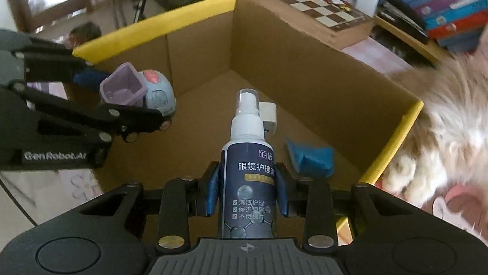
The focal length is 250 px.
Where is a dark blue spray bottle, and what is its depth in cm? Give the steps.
Position in the image: (249, 177)
Opposite edges: (220, 163), (273, 164)
Span in the image = sqrt((273 - 220)^2 + (164 - 163)^2) = 53 px
Real span ≈ 2.6 cm
Depth = focal length * real span / span in the image = 250 * 2.6 / 53 = 12.3 cm
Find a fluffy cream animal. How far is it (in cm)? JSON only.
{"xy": [459, 119], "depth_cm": 22.3}
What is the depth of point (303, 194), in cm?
9.0
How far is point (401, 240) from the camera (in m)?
0.050
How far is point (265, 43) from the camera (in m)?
0.277
